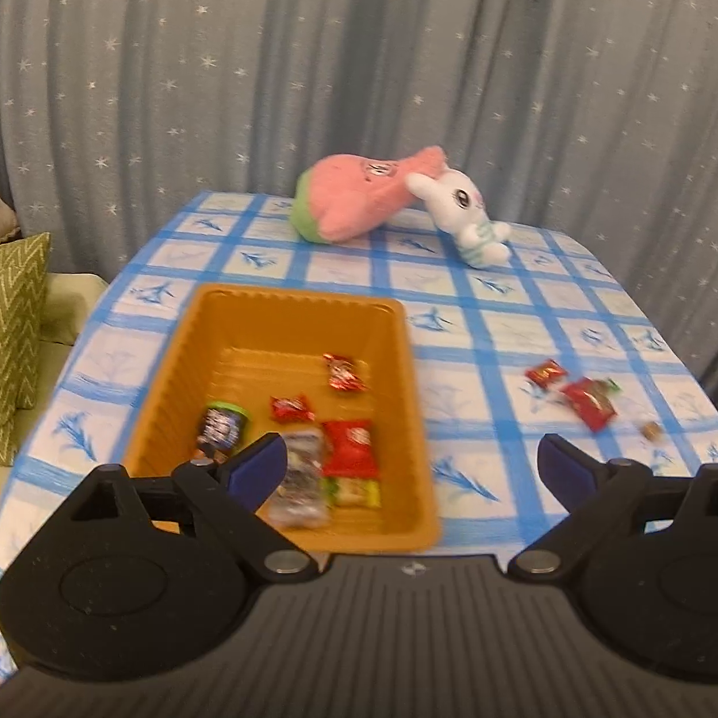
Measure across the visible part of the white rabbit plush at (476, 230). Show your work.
True size ≈ 16.2 cm
Edges: (435, 179), (502, 263)
Size in pixels = sqrt((502 - 435)^2 + (263 - 179)^2) = 107 px
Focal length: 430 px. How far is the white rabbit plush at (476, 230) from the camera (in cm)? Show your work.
Distance = focal length * true size / size in pixels = 430 * 16.2 / 107 = 65.1 cm
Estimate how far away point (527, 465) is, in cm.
38.4
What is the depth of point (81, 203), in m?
0.78
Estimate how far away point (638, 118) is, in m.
0.78
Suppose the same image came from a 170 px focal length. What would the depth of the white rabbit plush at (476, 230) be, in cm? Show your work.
Distance = focal length * true size / size in pixels = 170 * 16.2 / 107 = 25.7 cm
